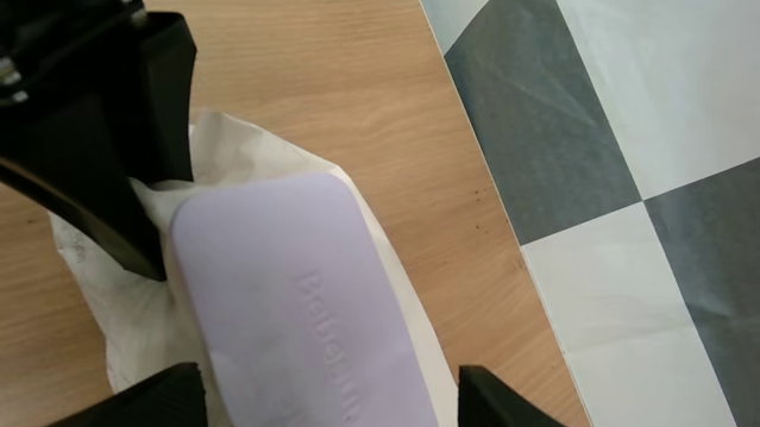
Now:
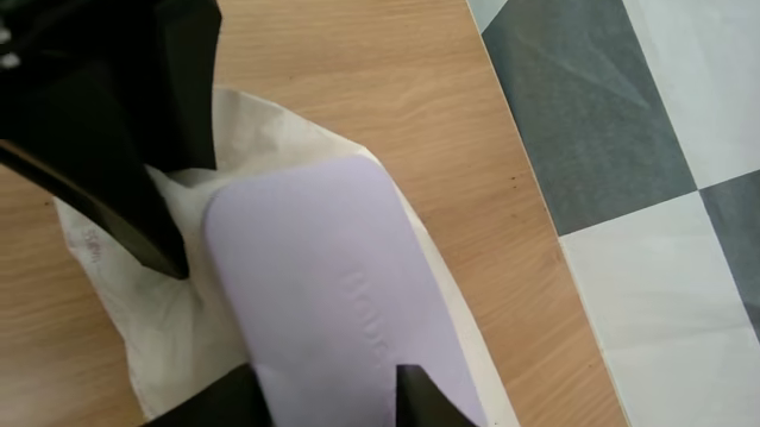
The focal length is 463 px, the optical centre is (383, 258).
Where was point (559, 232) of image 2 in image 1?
[520, 241]
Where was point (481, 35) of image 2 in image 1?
[443, 57]
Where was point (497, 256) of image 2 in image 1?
[462, 265]
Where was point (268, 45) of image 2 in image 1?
[241, 70]
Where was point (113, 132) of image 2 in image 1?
[101, 156]
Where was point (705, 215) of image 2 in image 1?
[650, 224]
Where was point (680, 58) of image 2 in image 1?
[621, 82]
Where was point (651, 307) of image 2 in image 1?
[605, 310]
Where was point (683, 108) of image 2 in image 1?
[626, 127]
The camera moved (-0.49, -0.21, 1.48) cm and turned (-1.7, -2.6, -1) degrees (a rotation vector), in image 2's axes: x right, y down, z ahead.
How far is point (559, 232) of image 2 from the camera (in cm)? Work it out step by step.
Same point in image 1: (520, 241)
Lens distortion: small
With the camera's turn undone = (520, 241) rotated by (1.7, 2.6, 1) degrees = (544, 229)
Disparity in x = 544 − 559 = -15 px
Pixels from centre = 544 − 383 = 161 px
Depth = (focal length × move right − pixels from centre × move ahead) / disparity = (463 × (-0.49) − 161 × 1.48) / (-15) = (-226.87 − 238.28) / (-15) = -465.15 / (-15) = 31.0 cm
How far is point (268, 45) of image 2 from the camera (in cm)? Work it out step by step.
Same point in image 1: (241, 70)
Lens distortion: small
With the camera's turn undone = (241, 70) rotated by (1.7, 2.6, 1) degrees = (265, 54)
Disparity in y = 54 − 45 = 9 px, too small to triangulate
Depth ≈ 23.0 cm
